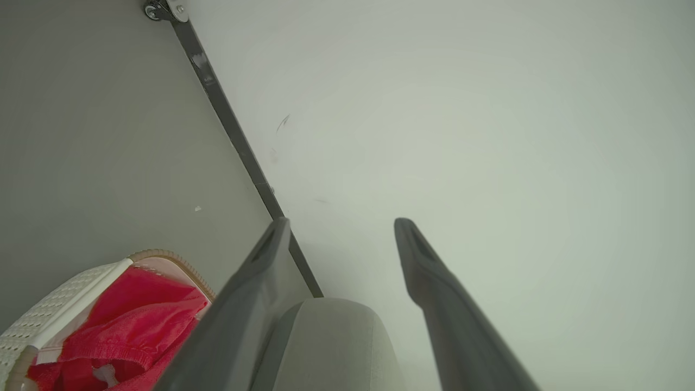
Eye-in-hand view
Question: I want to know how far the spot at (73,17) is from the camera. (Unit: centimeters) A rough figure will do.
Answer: I'd estimate 40 cm.

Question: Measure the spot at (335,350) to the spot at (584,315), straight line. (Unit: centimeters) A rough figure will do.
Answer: The distance is about 94 cm.

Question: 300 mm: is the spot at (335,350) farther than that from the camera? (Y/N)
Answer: Y

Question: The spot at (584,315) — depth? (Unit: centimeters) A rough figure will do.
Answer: 91 cm from the camera.

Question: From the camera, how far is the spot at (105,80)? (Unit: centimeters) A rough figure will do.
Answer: The spot at (105,80) sits about 44 cm away.

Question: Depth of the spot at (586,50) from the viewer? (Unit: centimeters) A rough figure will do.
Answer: Somewhere near 53 cm.

